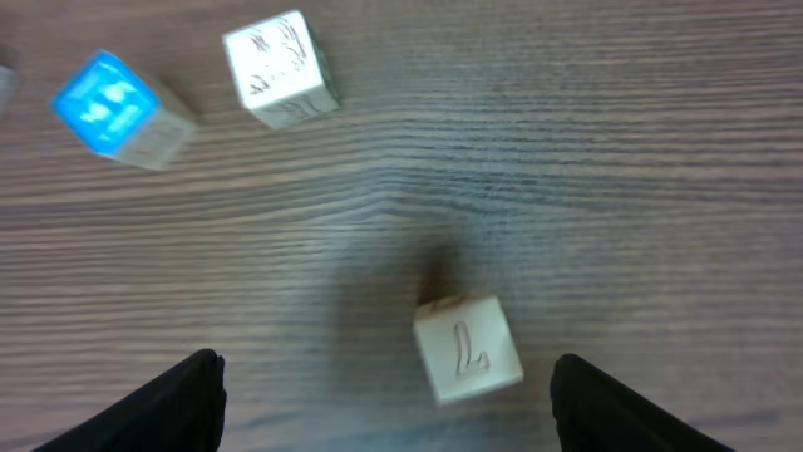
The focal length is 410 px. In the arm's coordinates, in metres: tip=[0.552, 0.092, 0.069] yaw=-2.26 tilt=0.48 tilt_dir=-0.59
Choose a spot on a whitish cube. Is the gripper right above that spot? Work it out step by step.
Whitish cube: pixel (127, 117)
Spot straight below the gripper: (407, 318)
Gap right in the picture ~ -0.102 m
Gap up in the picture ~ 0.077 m
Picture right, in the arm's axes = (cos(yaw), sin(yaw)) = (cos(-2.26), sin(-2.26)) = (-0.636, -0.772)
Picture up, in the arm's axes = (-sin(yaw), cos(yaw)) = (0.772, -0.636)
Move = gap right * picture right + gap up * picture up = -0.102 * (-0.636, -0.772) + 0.077 * (0.772, -0.636) = (0.124, 0.030) m
Target = tip + move = (0.552, 0.092) + (0.124, 0.030) = (0.676, 0.122) m
Distance to move = sqrt(0.124**2 + 0.030**2) = 0.128 m
Lined up (within 0.02 m)? 0.128 >= 0.02, so no
